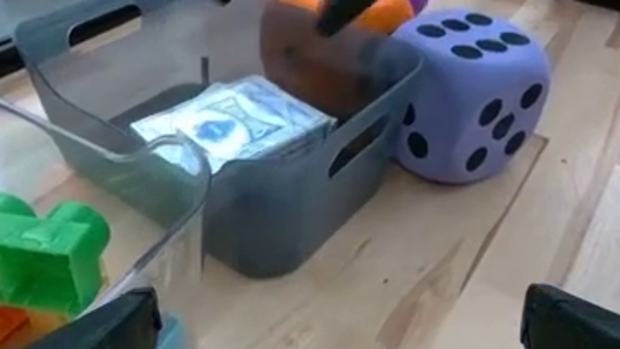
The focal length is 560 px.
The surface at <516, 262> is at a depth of 29.4 cm.
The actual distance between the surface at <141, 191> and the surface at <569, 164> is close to 27.4 cm.
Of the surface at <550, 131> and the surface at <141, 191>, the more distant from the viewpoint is the surface at <550, 131>.
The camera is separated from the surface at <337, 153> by 25.9 cm.
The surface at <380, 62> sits 32.6 cm from the camera.
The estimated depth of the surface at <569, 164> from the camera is 37.4 cm.
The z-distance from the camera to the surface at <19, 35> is 30.1 cm.
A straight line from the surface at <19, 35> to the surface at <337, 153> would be 18.7 cm long.
